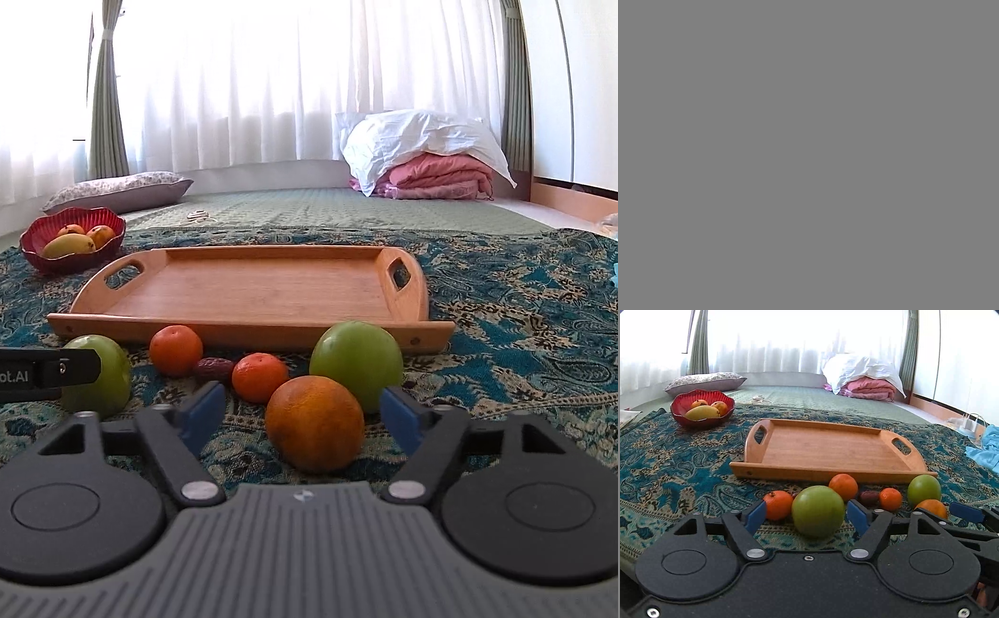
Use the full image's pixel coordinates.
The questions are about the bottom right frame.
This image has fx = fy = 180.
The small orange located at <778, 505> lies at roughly 18.7cm from the camera.
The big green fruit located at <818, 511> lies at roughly 16.6cm from the camera.
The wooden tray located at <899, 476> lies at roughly 27.4cm from the camera.
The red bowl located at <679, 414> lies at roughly 40.7cm from the camera.
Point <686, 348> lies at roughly 118.6cm from the camera.
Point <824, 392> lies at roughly 142.5cm from the camera.
